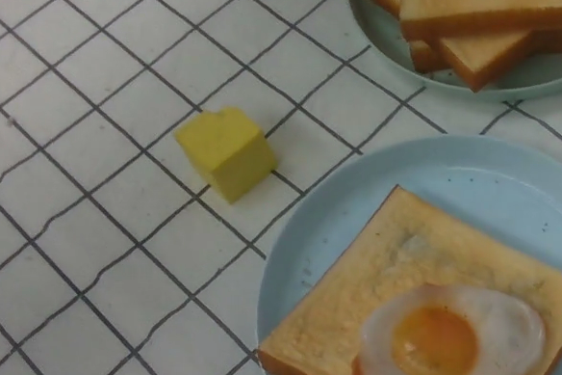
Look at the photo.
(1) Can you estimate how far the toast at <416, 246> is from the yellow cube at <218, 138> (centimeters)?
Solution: roughly 12.3 cm
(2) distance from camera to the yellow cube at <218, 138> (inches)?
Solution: 18.3 in from the camera.
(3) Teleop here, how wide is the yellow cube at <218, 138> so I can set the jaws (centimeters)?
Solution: Probably around 4.0 cm.
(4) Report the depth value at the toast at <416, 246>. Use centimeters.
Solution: Approximately 43.0 cm.
